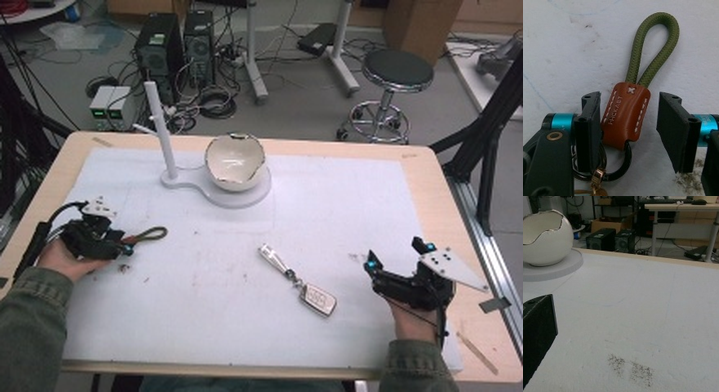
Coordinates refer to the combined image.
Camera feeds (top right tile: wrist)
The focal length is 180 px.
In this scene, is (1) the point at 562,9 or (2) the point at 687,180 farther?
(1) the point at 562,9

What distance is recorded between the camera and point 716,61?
0.427 ft

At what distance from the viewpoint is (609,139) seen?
10.2 centimetres

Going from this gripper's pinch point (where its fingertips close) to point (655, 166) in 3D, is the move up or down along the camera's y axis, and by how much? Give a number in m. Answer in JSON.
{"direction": "down", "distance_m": 0.034}

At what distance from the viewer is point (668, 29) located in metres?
0.137

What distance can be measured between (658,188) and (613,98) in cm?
6.0

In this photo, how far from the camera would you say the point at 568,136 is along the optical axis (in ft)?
0.214

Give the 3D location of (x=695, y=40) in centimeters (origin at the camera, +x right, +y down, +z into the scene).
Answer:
(5.6, -4.3, 13.5)

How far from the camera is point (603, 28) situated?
137 millimetres

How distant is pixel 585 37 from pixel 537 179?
11.2cm

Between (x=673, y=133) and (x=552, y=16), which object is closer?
(x=673, y=133)

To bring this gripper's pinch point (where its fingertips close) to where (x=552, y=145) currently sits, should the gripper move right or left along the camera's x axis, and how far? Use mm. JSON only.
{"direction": "left", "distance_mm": 28}

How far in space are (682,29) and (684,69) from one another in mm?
34

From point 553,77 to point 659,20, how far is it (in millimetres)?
90

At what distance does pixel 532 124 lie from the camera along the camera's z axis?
11.5 centimetres

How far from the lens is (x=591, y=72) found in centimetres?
12.6

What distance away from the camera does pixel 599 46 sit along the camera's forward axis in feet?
0.434

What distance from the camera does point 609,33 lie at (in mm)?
136

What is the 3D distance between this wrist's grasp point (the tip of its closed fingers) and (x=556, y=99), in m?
0.049

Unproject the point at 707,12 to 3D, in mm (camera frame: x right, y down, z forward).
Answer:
(68, -68, 143)

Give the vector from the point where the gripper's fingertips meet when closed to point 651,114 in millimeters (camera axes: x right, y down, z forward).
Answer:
(16, 4, 4)

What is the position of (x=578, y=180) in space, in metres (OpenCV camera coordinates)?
(-0.025, 0.048, 0.101)

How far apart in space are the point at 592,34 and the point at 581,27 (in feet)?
0.038

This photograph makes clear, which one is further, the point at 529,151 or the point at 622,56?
the point at 622,56

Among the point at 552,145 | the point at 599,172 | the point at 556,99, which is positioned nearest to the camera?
the point at 552,145

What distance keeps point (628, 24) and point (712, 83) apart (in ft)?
0.246

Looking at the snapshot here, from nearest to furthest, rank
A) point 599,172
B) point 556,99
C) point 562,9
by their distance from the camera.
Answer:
point 599,172 → point 556,99 → point 562,9
